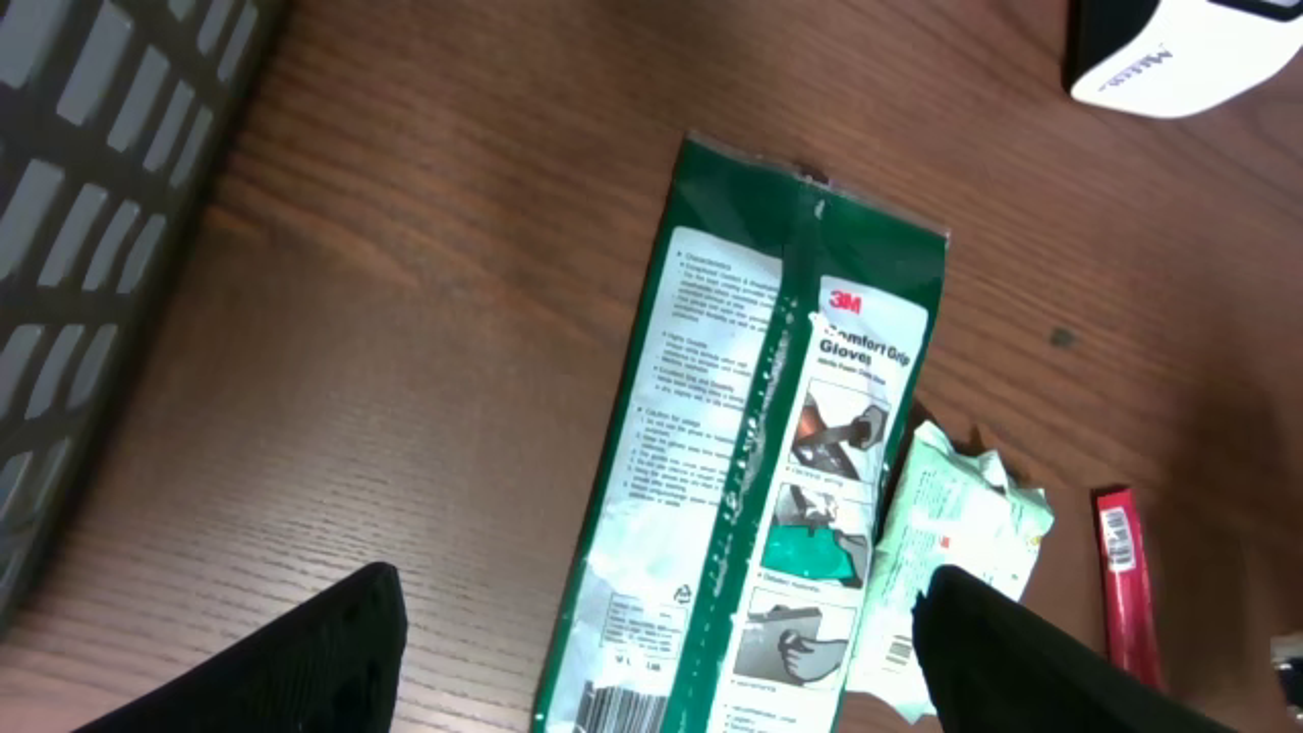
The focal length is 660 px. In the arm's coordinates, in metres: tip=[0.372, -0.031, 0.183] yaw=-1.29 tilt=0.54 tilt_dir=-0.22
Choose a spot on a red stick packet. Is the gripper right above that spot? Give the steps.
Red stick packet: at (1128, 609)
Spot straight below the gripper: (527, 453)
Error right in the picture ≈ 0.321 m
Error up in the picture ≈ -0.093 m
Picture right, in the arm's axes = (cos(yaw), sin(yaw)) = (cos(-1.29), sin(-1.29)) = (0.277, -0.961)
Picture up, in the arm's axes = (-sin(yaw), cos(yaw)) = (0.961, 0.277)
Move = error right * picture right + error up * picture up = 0.321 * (0.277, -0.961) + (-0.093) * (0.961, 0.277) = (0.000, -0.334) m
Goal = tip + move = (0.372, -0.031) + (0.000, -0.334) = (0.372, -0.365) m
Length of the move = sqrt(0.000^2 + (-0.334)^2) = 0.334 m
Lined up (within 0.02 m)? 0.334 >= 0.02, so no
